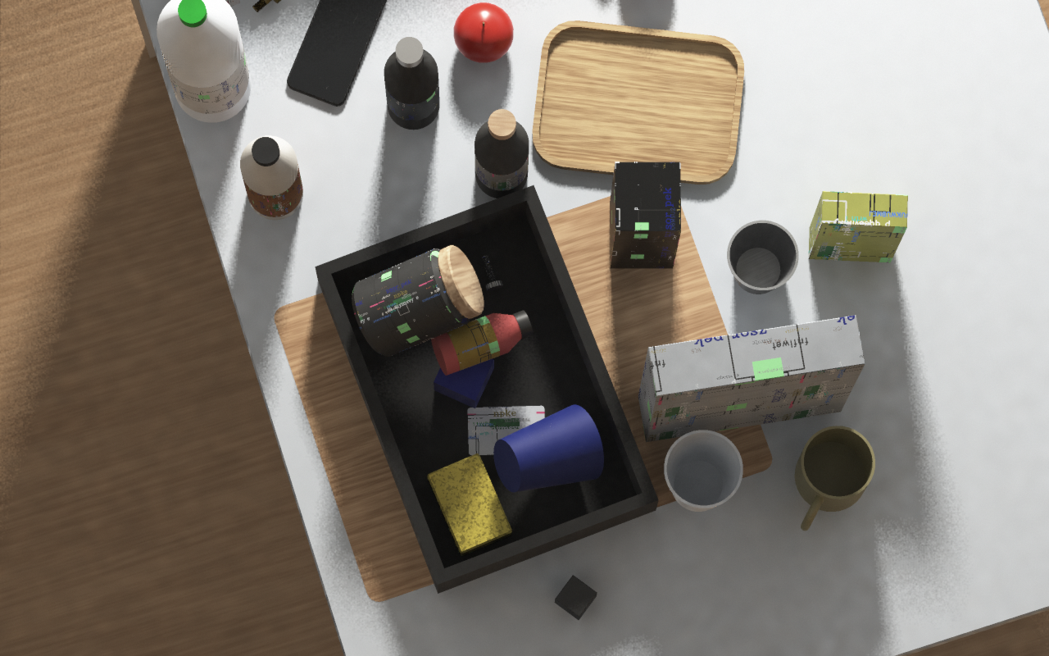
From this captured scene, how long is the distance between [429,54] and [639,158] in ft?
0.95

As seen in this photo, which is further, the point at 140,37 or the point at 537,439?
the point at 140,37

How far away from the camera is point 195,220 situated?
513.2 centimetres

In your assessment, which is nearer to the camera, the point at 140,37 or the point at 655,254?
the point at 655,254

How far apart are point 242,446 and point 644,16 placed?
95.4 centimetres

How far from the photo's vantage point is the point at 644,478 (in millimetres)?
4265

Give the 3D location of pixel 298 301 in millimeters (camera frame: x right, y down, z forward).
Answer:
(-254, -30, 4377)

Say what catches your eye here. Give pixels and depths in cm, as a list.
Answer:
- jar [417,300]: 421.7 cm
- cup [762,256]: 438.8 cm

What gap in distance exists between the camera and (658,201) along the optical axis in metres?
4.21

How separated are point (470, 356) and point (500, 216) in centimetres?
17.8

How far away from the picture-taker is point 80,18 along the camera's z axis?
17.010ft

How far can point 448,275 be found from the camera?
4210 mm

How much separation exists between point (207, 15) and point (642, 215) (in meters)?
0.52

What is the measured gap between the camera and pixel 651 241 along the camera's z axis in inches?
167.32

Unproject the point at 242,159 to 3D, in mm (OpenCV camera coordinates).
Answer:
(-309, -185, 4259)

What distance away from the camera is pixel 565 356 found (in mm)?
4365

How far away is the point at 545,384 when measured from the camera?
435.8cm
